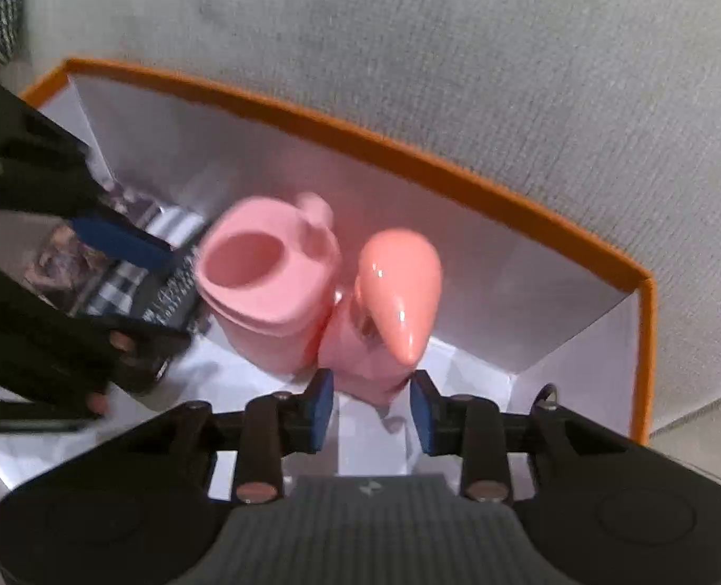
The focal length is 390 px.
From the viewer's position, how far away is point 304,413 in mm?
98

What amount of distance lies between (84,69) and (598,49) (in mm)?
228

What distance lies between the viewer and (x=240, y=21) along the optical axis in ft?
0.41

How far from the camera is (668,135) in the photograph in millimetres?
87

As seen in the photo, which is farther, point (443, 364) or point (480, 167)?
point (443, 364)

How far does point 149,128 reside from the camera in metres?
0.17

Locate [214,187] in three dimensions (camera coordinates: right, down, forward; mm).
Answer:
(-73, -51, 184)

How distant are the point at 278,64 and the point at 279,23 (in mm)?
18

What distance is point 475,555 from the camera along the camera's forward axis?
1.64 inches

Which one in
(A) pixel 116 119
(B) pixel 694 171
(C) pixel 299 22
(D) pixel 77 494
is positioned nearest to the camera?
(D) pixel 77 494

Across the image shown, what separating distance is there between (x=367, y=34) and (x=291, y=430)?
0.12 meters

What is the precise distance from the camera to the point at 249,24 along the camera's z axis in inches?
4.91

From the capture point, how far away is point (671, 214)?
4.17 inches

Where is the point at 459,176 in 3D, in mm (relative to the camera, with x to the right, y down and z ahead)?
(32, -38, 125)

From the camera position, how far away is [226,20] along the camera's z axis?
0.13m

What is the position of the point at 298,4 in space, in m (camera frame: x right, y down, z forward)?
(-0.023, -0.100, 0.111)

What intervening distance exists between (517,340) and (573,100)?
113 millimetres

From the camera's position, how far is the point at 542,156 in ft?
0.39

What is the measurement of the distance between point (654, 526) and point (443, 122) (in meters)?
0.13

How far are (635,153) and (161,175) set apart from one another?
220 millimetres

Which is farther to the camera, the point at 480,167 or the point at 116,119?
the point at 116,119

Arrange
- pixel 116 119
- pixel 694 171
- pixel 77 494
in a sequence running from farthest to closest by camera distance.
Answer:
pixel 116 119 > pixel 694 171 > pixel 77 494

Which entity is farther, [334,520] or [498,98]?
[498,98]
